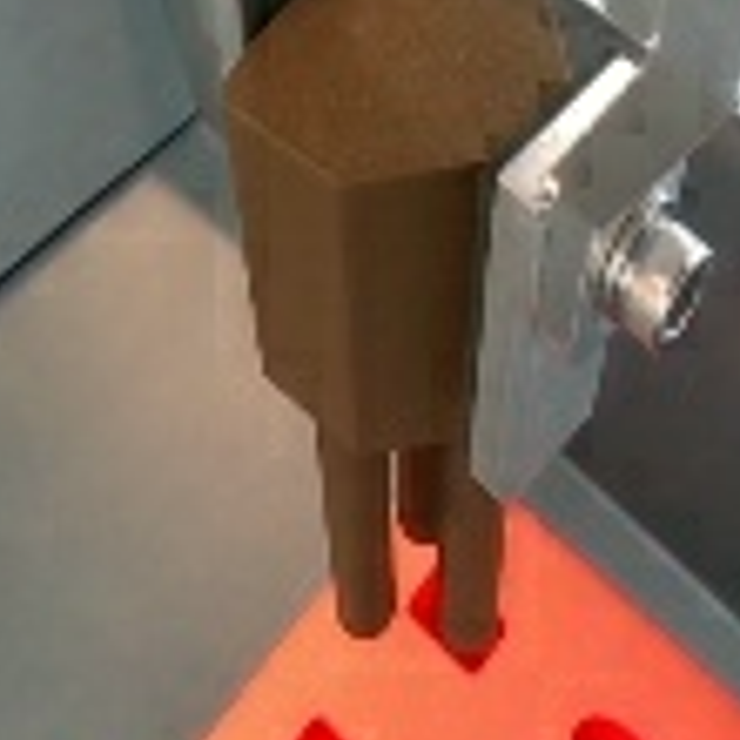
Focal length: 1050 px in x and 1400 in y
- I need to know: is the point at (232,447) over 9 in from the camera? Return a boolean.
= true
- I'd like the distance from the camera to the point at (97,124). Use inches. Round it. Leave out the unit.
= 23
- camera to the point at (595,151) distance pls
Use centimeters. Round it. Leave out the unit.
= 11
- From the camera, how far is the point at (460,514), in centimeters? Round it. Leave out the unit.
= 16
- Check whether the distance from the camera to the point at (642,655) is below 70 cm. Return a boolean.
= true
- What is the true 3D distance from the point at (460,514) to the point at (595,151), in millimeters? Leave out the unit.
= 61
